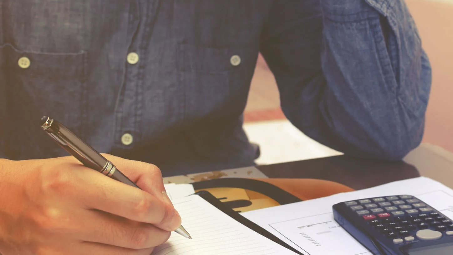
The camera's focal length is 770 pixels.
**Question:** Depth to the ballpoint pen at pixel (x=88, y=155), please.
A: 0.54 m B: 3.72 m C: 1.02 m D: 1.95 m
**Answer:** A

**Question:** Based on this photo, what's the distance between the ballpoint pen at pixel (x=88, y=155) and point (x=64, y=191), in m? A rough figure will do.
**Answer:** 0.03 m

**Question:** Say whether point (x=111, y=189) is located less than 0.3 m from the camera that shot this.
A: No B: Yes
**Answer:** A

